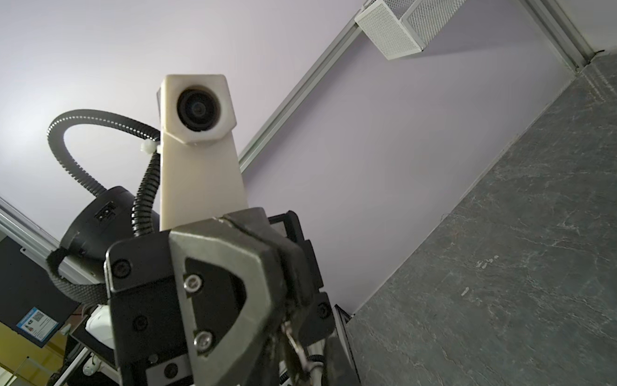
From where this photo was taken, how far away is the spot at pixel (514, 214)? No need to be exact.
53 centimeters
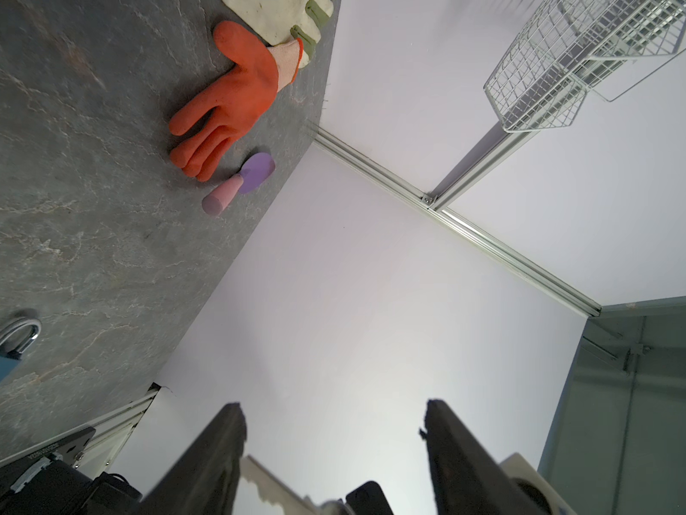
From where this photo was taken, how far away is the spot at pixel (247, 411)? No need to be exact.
66 centimeters
